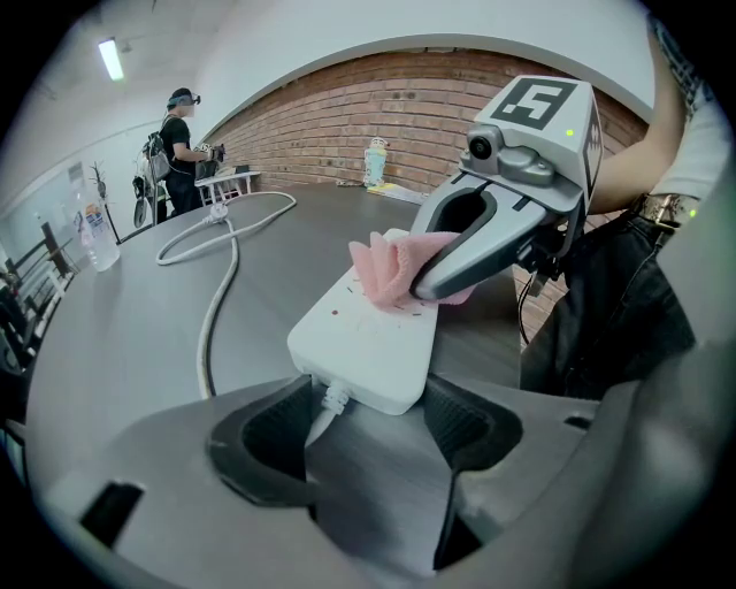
From the camera, how far is the point at (512, 306) (centimeters)? Number only.

19.4

Check if the point at (418, 176) is closer to camera than the strip at (368, 335). Write 1 for yes and 0 for no.

0

what is distance of the point at (309, 374) to the camera
(Unit: centimeters) Number only.

9.9

Estimate the camera's range to the point at (358, 299). (Unit: centimeters) Number only.

12.7

What's the front-to-back distance from the point at (399, 453) to the point at (405, 134), relative to the camera (centimeters)? Number only.

53.4

Would you say the point at (434, 394) sits under 10 centimeters away from the camera? Write 1 for yes and 0 for no.

1

